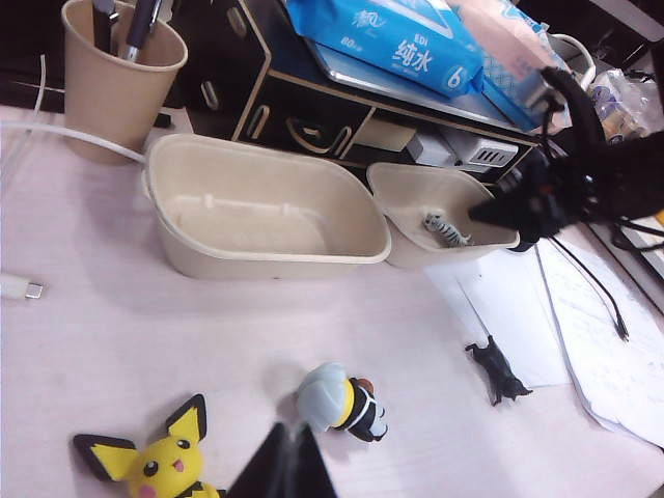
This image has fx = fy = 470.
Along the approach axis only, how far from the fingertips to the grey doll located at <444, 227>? Along where the gripper points, the separation between its tips and the grey doll located at <444, 227> is 39.0 centimetres.
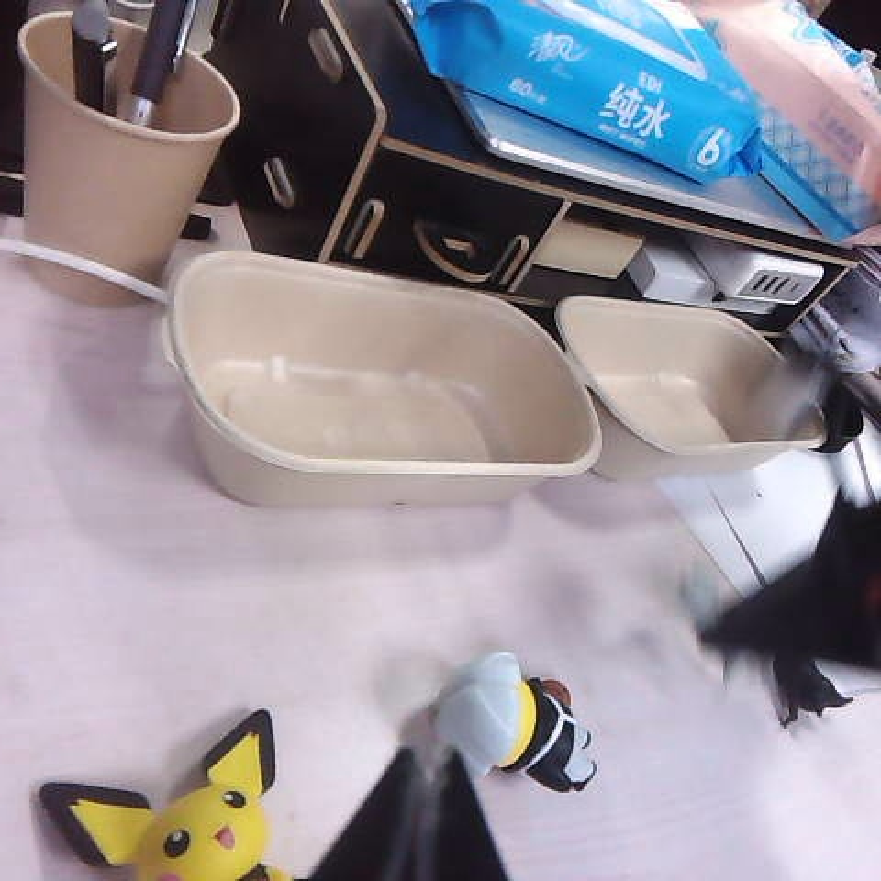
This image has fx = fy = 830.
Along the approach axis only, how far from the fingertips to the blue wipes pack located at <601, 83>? Along where the gripper points, the separation between its tips and the blue wipes pack located at <601, 83> is 35.2 centimetres.
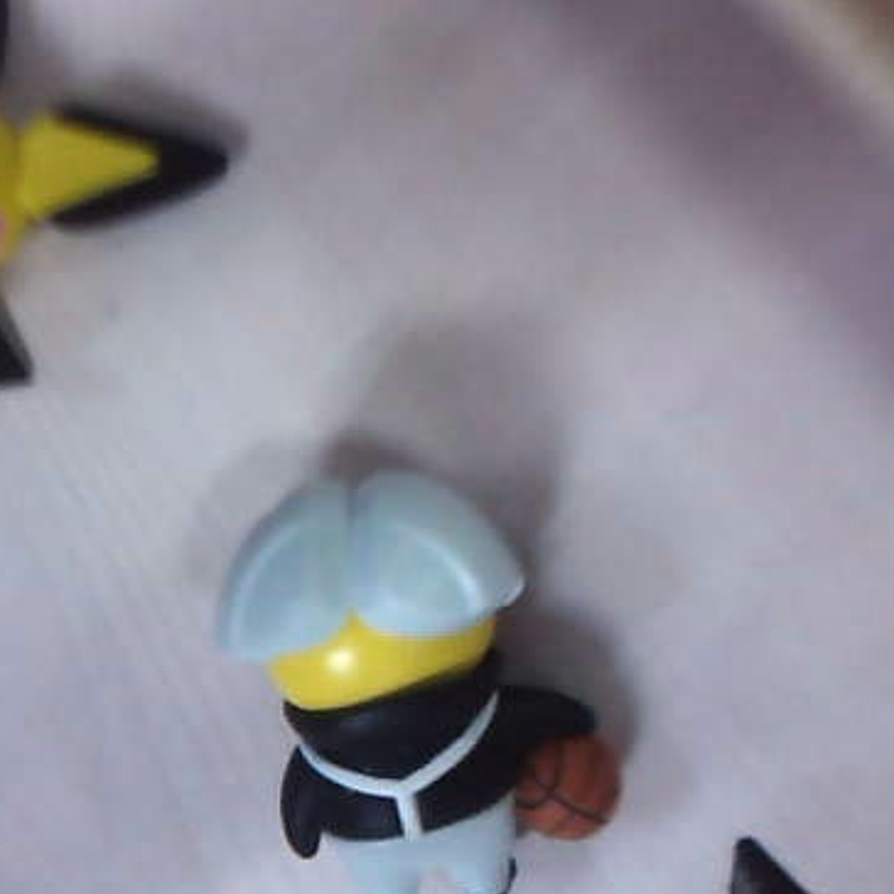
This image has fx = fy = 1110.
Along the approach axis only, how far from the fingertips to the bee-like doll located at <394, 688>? Along where the gripper points, the separation between its tips and the bee-like doll located at <394, 688> is 4.2 centimetres.
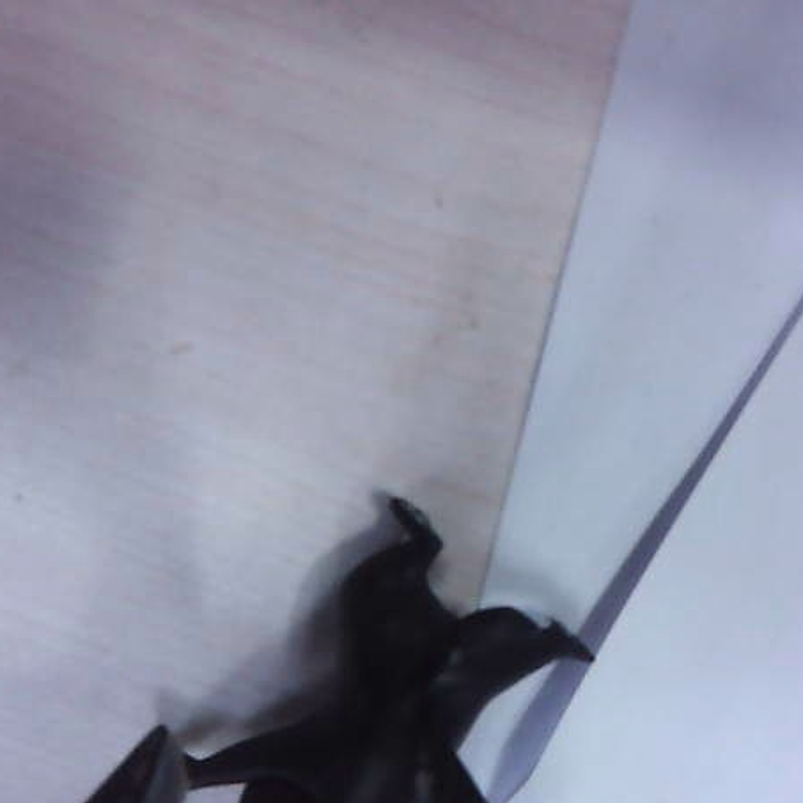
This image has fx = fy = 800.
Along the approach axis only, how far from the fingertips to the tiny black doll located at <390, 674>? Along where the gripper points, the separation between its tips and the tiny black doll located at <390, 674> is 1.3 centimetres.
